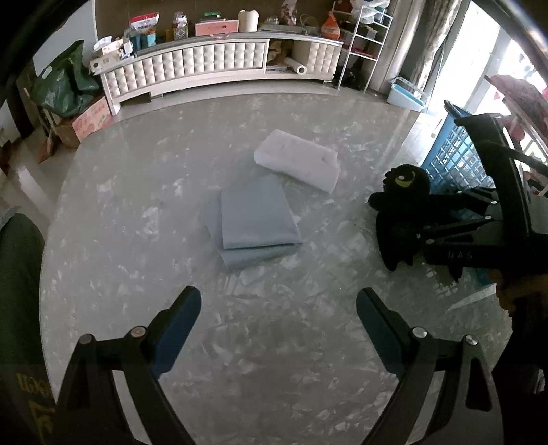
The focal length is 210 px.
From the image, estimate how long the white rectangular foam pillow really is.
about 98 millimeters

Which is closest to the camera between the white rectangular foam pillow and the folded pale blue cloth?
the folded pale blue cloth

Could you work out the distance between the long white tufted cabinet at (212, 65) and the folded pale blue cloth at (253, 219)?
about 1425 millimeters

